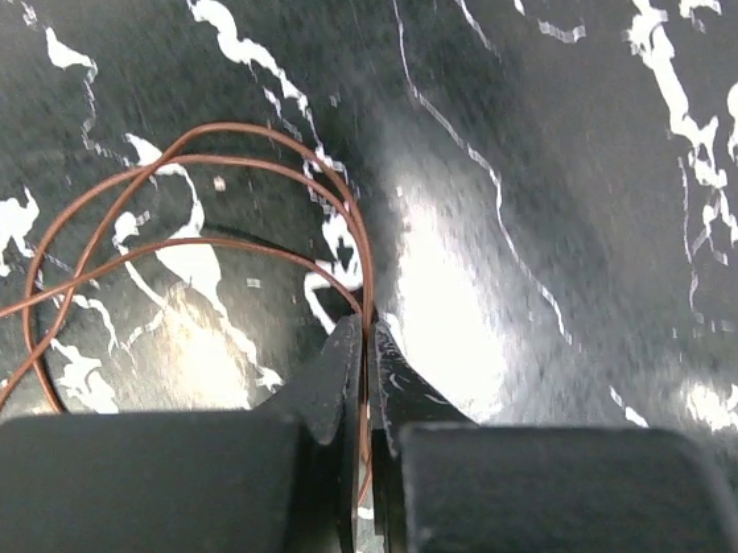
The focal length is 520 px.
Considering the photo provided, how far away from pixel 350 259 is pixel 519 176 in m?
0.055

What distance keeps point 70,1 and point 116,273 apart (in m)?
0.071

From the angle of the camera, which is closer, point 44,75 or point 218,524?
point 218,524

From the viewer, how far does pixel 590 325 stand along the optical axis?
0.160m

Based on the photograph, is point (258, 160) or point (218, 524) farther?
point (258, 160)

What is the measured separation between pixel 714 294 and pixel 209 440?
0.173 metres

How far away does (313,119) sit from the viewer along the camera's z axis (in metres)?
0.141

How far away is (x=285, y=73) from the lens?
0.451 ft

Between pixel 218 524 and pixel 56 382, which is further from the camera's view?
pixel 56 382

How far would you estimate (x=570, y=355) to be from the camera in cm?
16.1

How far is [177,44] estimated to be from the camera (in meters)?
0.134

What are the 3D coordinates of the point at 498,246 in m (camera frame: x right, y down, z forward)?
(0.038, -0.009, 0.152)

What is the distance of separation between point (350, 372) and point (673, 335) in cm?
11.7

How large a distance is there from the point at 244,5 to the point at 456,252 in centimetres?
8.8

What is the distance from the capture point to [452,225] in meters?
0.150

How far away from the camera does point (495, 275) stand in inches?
6.05

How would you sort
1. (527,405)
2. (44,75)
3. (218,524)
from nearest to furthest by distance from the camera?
(218,524)
(44,75)
(527,405)

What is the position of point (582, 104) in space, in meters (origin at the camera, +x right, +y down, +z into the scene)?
(0.062, -0.049, 0.146)

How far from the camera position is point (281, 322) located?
0.151 metres

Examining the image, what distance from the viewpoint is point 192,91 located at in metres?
0.137

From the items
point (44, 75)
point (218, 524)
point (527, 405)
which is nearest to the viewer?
point (218, 524)

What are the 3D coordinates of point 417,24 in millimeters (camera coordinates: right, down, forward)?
(13, -68, 138)
